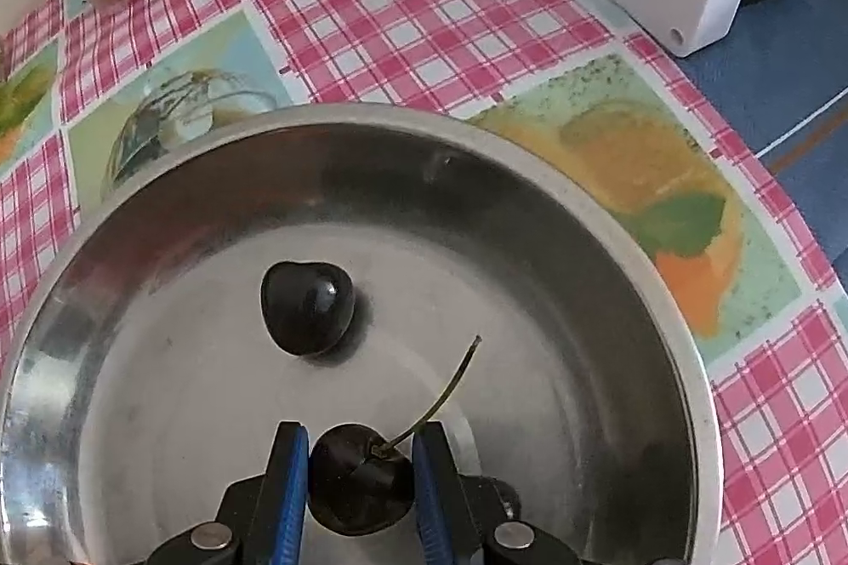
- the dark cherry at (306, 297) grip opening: 3 centimeters
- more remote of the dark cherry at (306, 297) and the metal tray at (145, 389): The metal tray
